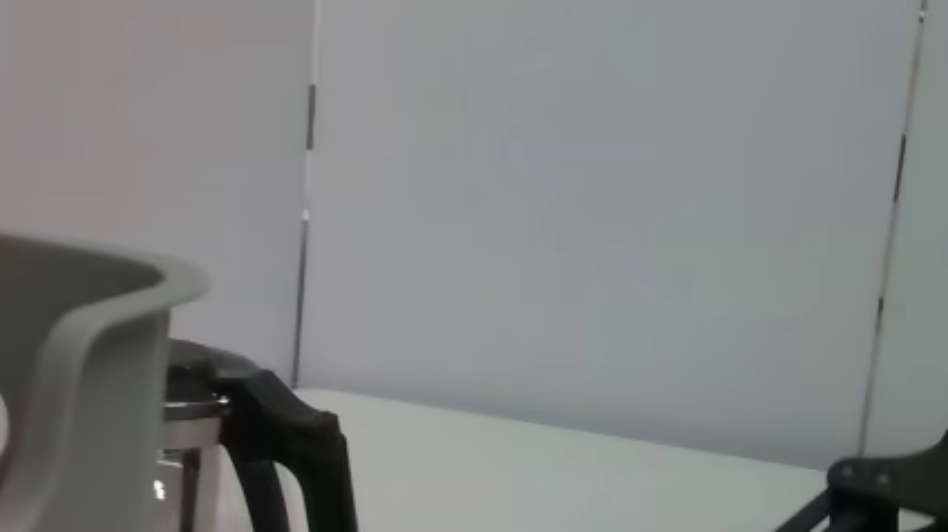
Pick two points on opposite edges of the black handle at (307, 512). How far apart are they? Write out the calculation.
Actual size: about 3.9 cm
Edge pixels: (253, 523), (354, 504)
Apparent size = sqrt((354 - 253)^2 + (523 - 504)^2) = 103 px
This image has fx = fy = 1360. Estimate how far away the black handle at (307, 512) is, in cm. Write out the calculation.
Distance = focal length * actual size / apparent size = 1360 * 3.9 / 103 = 51.5 cm
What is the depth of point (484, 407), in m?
0.919
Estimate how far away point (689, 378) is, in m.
0.878
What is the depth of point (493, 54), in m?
0.873
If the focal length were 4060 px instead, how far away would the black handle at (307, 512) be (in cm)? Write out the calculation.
Distance = focal length * actual size / apparent size = 4060 * 3.9 / 103 = 153.7 cm
